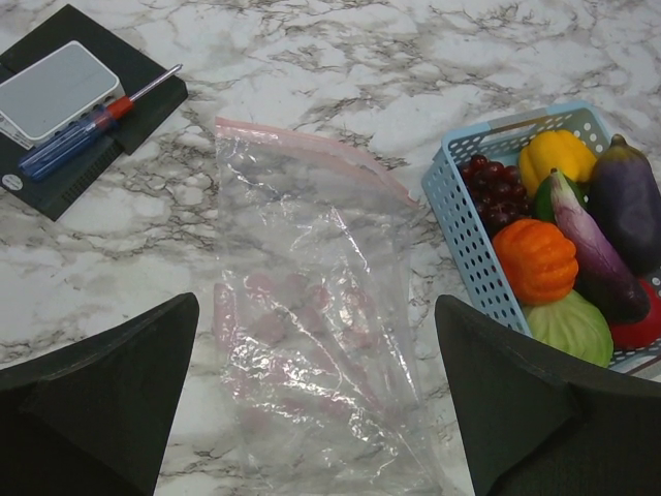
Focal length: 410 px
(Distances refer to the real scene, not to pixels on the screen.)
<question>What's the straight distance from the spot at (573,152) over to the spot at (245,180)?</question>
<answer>0.38 metres.</answer>
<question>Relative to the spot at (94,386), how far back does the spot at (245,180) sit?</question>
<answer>0.37 metres.</answer>
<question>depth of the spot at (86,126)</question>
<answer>0.40 metres.</answer>
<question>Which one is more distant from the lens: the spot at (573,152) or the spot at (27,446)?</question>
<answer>The spot at (573,152).</answer>
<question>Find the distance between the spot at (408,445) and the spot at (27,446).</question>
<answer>0.40 metres.</answer>
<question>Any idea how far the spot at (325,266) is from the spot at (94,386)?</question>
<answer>0.36 metres.</answer>
